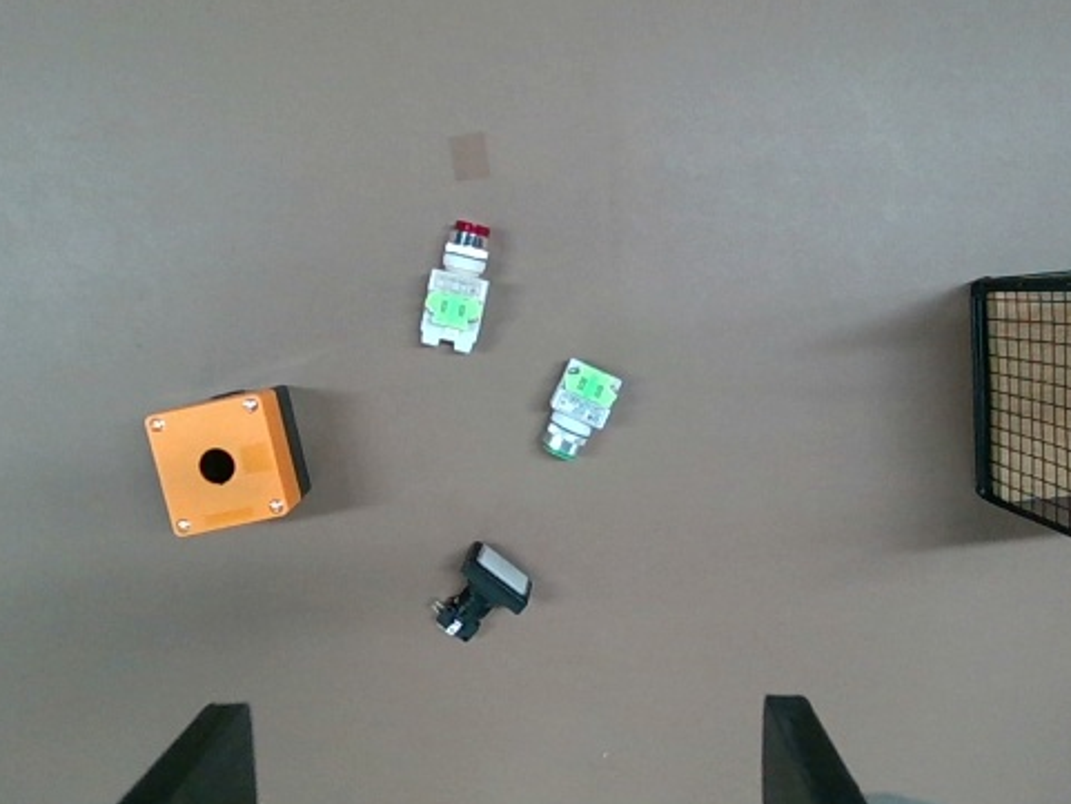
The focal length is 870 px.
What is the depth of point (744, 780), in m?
0.637
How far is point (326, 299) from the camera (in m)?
0.577
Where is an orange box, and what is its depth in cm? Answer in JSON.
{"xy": [228, 450], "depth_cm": 52.2}
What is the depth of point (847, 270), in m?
0.596
